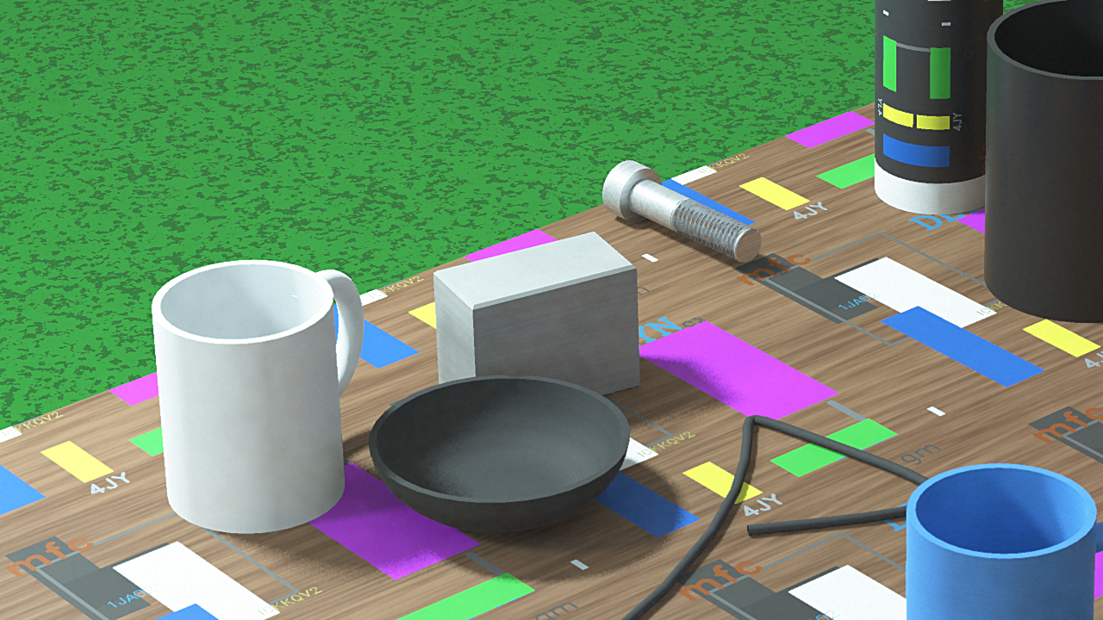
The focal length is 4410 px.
The mug near (254, 392) appears at a camera distance of 1.7 metres.
The distance of the mug near (254, 392) from the bolt near (676, 212) is about 0.3 metres.
Straight-line distance, pixel (604, 173) to the block near (542, 316): 1.7 metres.
Along the camera's viewing axis, the block near (542, 316) is 1.7 metres out.
The camera sees the bolt near (676, 212) at a depth of 1.9 metres.
